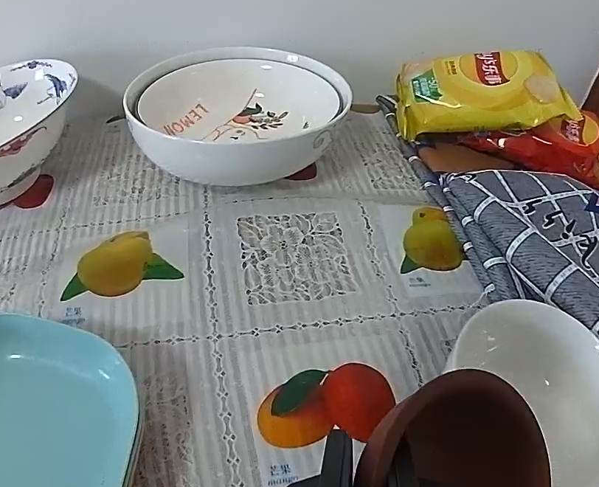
How far does the table at x=299, y=259 lie from the point of view of this shot in centimeters? -> 33
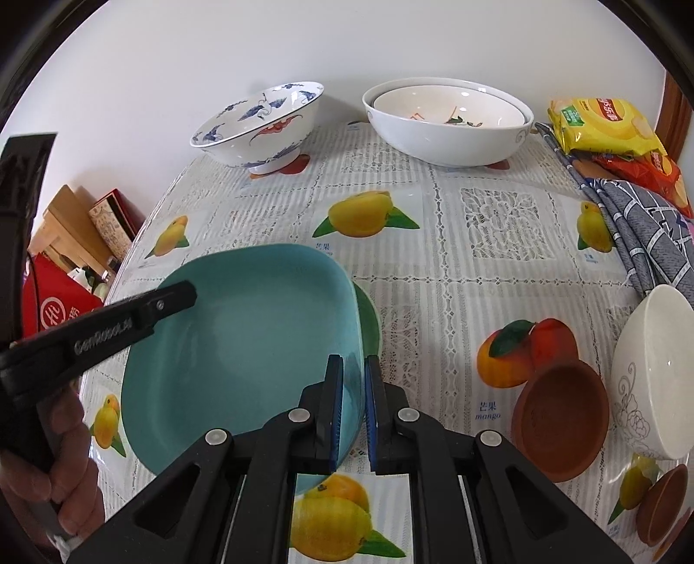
How far does the teal plate at x=243, y=339 lie from the point of view of this shot in centimeters? -> 15
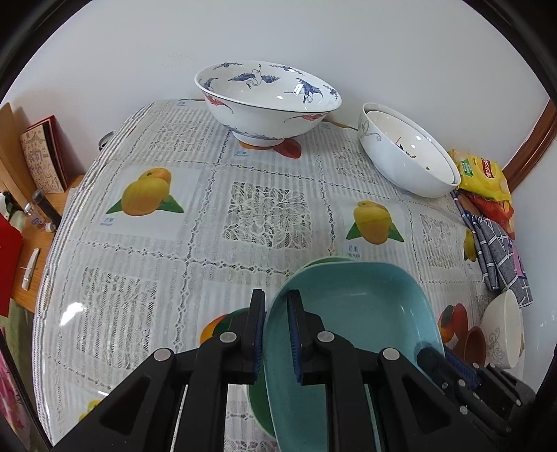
How far does the table at x=146, y=264 lie from the point of view of this shot in centimeters? -> 16
